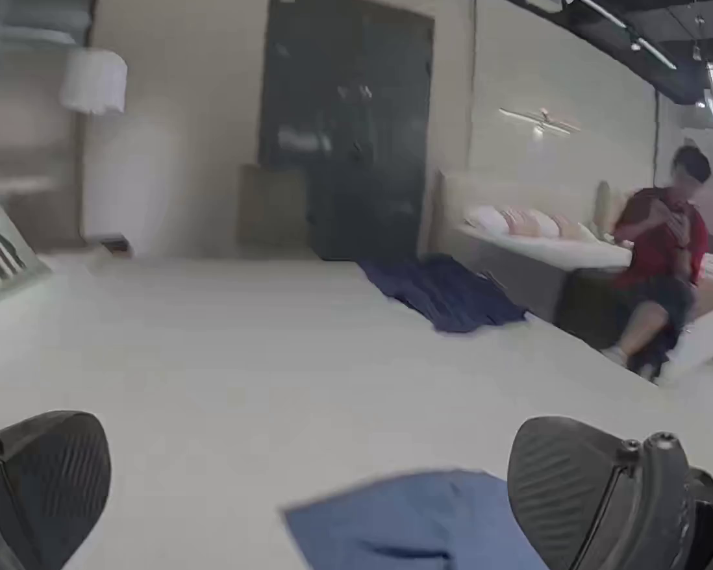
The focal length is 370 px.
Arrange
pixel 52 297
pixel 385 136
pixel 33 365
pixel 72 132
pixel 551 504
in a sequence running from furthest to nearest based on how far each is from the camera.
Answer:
pixel 385 136, pixel 72 132, pixel 52 297, pixel 33 365, pixel 551 504

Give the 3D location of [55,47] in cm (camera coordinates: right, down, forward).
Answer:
(-181.0, -143.2, 140.8)

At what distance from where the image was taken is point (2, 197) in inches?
46.99

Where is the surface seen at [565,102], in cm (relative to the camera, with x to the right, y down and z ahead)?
(234.3, -189.3, 333.1)

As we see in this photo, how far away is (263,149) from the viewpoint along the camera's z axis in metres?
2.569

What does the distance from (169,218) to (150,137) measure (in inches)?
24.31

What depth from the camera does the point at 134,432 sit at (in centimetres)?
39.9

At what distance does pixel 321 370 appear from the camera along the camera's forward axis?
630 mm

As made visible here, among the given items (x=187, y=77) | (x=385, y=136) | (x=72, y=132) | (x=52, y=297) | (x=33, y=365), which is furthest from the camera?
(x=385, y=136)

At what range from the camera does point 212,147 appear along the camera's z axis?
2420mm

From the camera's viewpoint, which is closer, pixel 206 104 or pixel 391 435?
pixel 391 435

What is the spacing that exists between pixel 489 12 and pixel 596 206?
255.2 cm

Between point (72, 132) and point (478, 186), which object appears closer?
point (72, 132)

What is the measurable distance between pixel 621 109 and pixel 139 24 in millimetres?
5362

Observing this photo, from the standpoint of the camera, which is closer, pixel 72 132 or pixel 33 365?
pixel 33 365

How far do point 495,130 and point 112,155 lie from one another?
3.282 m

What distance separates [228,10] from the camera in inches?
83.85

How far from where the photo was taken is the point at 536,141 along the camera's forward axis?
3332 millimetres

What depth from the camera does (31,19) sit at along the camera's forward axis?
1072 millimetres

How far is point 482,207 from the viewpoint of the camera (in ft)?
9.631

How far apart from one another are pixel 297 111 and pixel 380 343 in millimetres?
2357

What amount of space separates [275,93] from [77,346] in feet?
8.107

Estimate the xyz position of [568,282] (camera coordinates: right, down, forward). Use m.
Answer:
(1.152, 0.007, 1.820)
